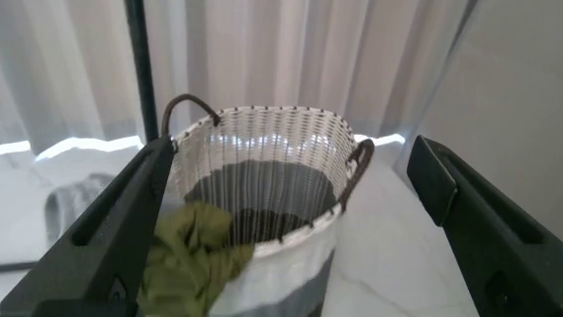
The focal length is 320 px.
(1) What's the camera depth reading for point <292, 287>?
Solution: Around 18.3 in
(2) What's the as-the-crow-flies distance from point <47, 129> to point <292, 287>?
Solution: Around 47.2 in
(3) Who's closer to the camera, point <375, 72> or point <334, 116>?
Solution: Point <334, 116>
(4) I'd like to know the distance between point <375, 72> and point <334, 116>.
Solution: Around 27.3 in
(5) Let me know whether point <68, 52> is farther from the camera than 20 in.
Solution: Yes
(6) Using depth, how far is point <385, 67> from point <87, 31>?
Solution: Around 43.6 in
